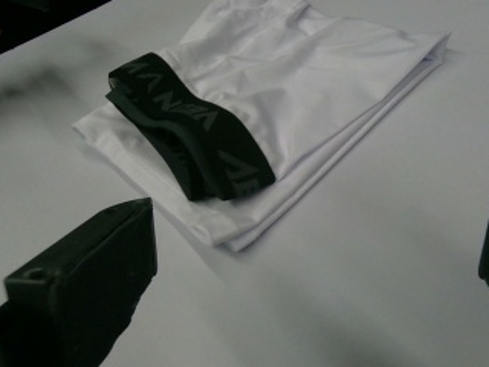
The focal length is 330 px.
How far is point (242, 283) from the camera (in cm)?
16.8
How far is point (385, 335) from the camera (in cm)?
13.9
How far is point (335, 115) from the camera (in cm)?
23.0
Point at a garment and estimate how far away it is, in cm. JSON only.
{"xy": [309, 72], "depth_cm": 26.6}
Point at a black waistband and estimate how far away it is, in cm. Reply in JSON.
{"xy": [199, 136], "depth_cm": 19.1}
